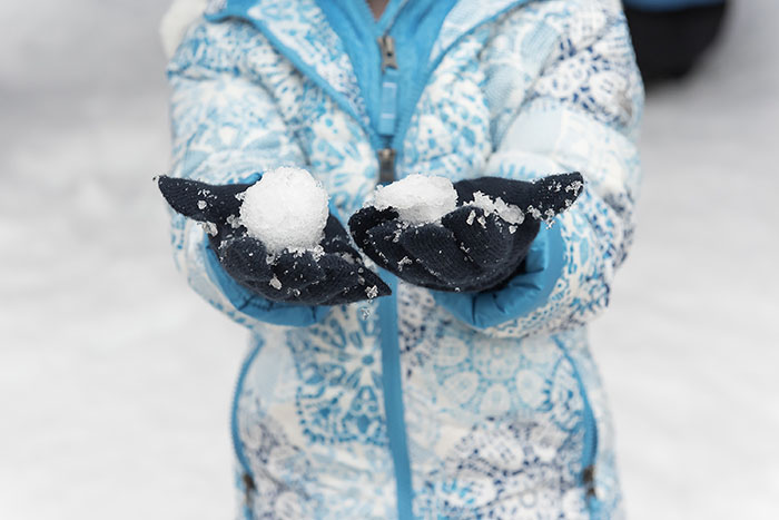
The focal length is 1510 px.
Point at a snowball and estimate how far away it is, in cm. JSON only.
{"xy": [285, 209], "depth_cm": 101.7}
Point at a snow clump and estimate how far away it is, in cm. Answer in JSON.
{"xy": [417, 198], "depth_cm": 100.5}
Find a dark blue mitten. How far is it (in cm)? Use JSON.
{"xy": [465, 233], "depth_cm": 97.4}
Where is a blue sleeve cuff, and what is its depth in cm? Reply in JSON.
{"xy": [515, 288], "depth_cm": 109.1}
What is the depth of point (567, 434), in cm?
122.9
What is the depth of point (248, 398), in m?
1.27
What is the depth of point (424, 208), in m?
1.01
